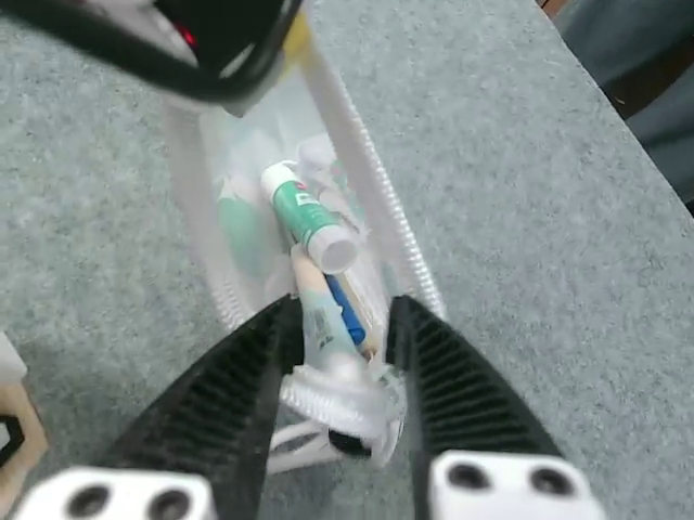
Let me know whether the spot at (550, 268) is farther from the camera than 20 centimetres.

Yes

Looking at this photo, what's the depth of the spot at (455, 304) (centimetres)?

Maybe 29 centimetres.

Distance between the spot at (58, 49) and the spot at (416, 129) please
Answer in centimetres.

Close to 21 centimetres.

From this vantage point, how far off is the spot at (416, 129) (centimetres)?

Roughly 32 centimetres from the viewpoint.

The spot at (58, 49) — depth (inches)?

I'd estimate 10 inches.

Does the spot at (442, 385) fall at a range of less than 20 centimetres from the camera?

Yes

